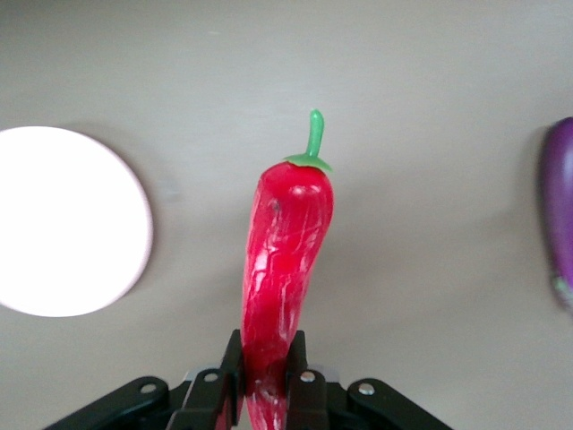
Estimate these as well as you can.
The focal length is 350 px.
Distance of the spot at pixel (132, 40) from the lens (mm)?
Approximately 355 millimeters
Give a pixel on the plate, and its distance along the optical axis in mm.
(64, 224), 373 millimeters
